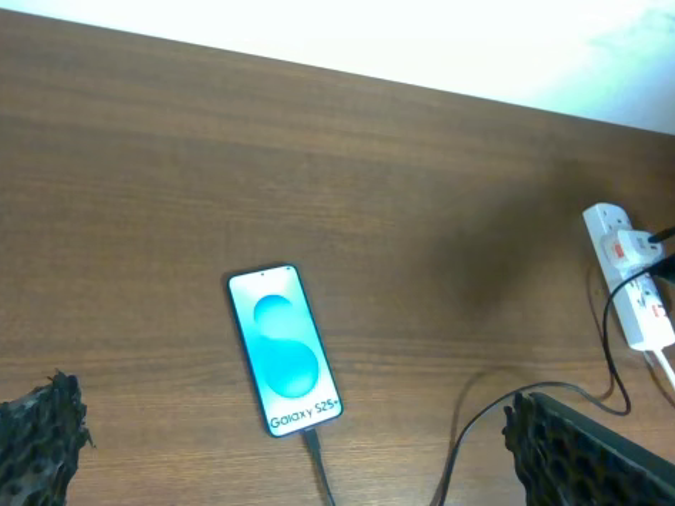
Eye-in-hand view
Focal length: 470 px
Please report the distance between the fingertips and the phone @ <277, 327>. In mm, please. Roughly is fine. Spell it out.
Three hundred sixty-five millimetres

